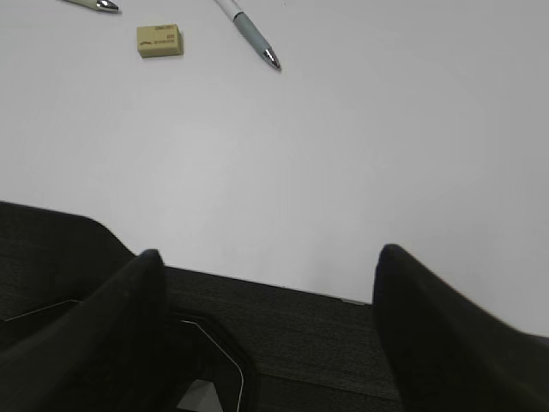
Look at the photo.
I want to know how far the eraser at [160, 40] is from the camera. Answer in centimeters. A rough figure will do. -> 33 cm.
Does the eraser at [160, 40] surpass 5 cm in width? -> No.
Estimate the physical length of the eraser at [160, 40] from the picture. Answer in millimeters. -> 35 mm.
